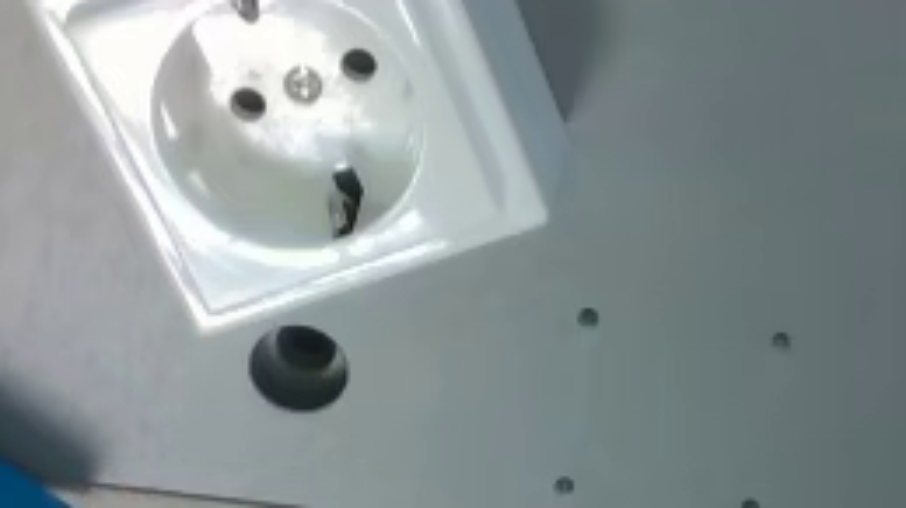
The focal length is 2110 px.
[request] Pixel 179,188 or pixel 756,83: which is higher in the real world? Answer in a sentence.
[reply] It's pixel 179,188.
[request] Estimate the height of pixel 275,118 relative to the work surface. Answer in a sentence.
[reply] It's 3.3 cm up.
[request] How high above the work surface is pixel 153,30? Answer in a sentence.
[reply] It's 5.1 cm up.
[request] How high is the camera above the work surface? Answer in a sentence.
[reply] The camera is at 35.2 cm.
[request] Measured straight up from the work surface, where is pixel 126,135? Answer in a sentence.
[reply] Its height is 5.0 cm.
